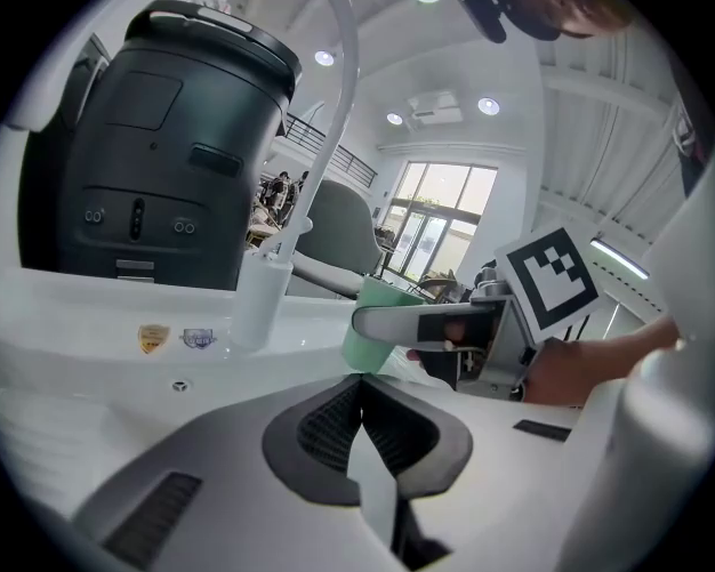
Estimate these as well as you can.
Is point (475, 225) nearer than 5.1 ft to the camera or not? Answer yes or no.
no
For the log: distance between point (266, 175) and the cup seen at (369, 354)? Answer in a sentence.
I get 19.4 ft.
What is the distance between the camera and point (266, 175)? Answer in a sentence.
I'd estimate 14.0 ft.
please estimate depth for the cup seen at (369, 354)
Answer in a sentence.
I'd estimate 0.5 ft.
